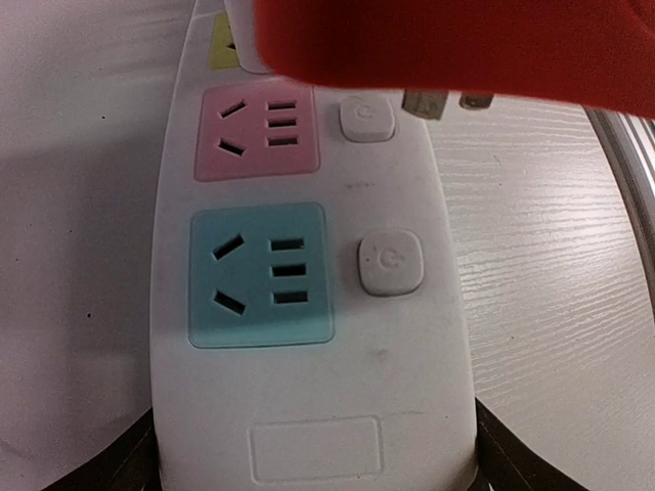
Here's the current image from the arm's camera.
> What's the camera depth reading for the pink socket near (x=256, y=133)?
0.089 metres
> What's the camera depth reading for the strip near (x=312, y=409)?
0.068 metres
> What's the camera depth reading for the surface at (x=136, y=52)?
0.135 metres
